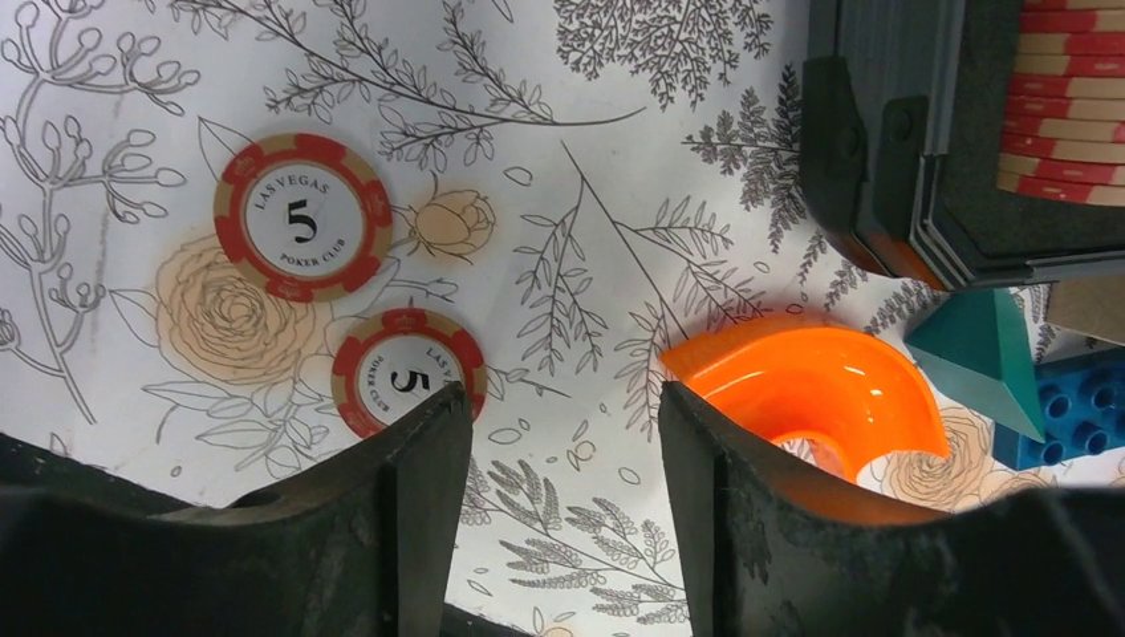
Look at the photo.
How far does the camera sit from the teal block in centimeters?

15.6 cm

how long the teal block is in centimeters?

4.4 cm

